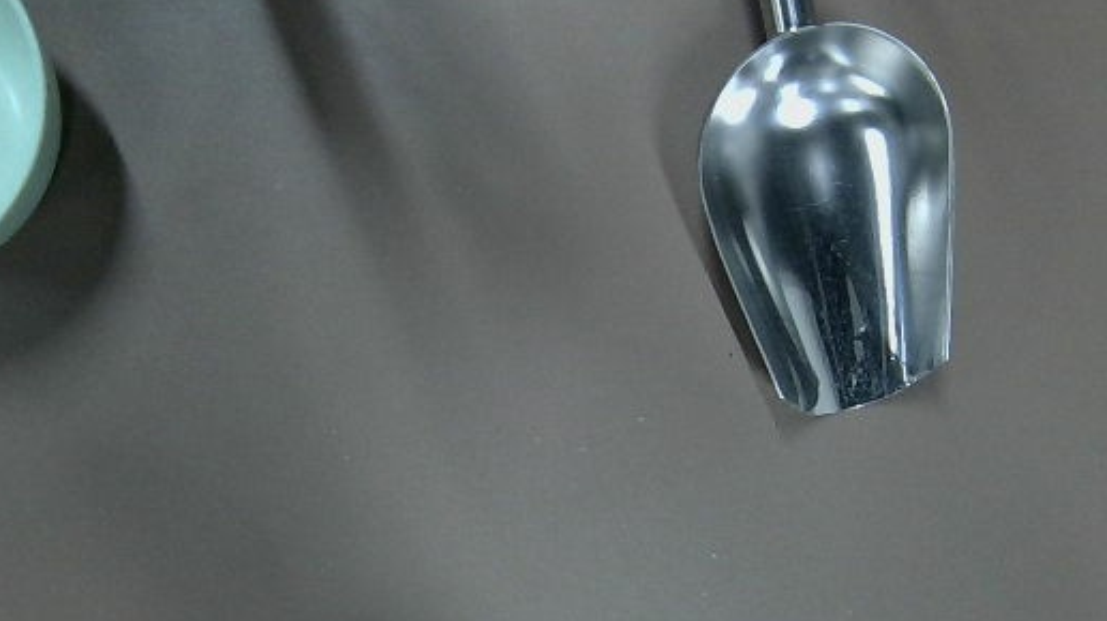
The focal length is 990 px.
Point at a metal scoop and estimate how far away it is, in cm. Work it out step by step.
Pixel: (823, 155)
Endpoints: (701, 161), (951, 161)
Apparent size = 951 − 701 = 250 px
Physical size ≈ 9.4 cm
Depth = focal length × physical size ÷ apparent size = 990 × 9.4 ÷ 250 = 37.2 cm
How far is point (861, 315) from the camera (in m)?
0.384
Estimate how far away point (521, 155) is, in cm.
40.2
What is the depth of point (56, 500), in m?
0.400
